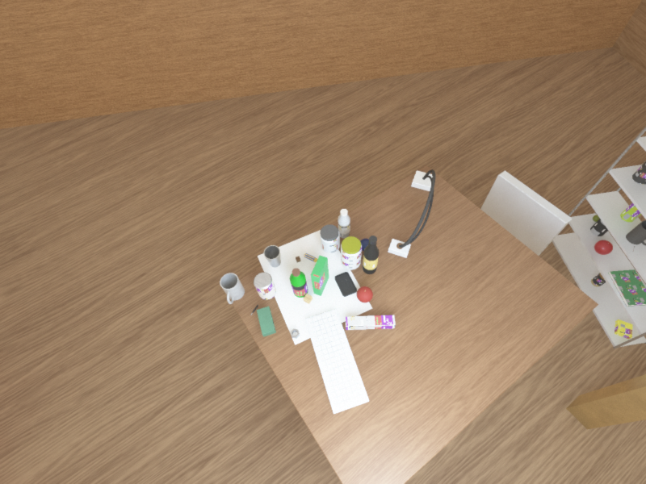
Let me know the depth of the jar located at 350,252.
A: 4.6 feet
B: 3.1 feet
Answer:
A
From the camera's point of view, which is nearer: the spot at pixel 429,158 or the bottle located at 344,223?
A: the bottle located at 344,223
B: the spot at pixel 429,158
Answer:
A
Can you tell if the cup located at 271,254 is more than 2.6 feet away from the camera?
A: No
B: Yes
Answer:
B
